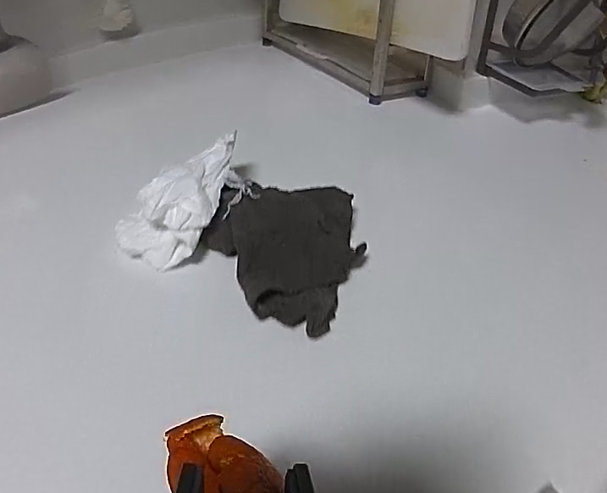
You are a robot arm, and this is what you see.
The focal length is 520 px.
**Question:** what depth is the spot at pixel <259, 104> at
Give it in m.
**Answer:** It's 0.506 metres away.

**Question:** what depth is the spot at pixel <405, 201> at
Give it in m.
**Answer:** It's 0.394 metres away.

**Question:** what depth is the spot at pixel <559, 246> at
Give it in m.
**Answer:** It's 0.378 metres away.

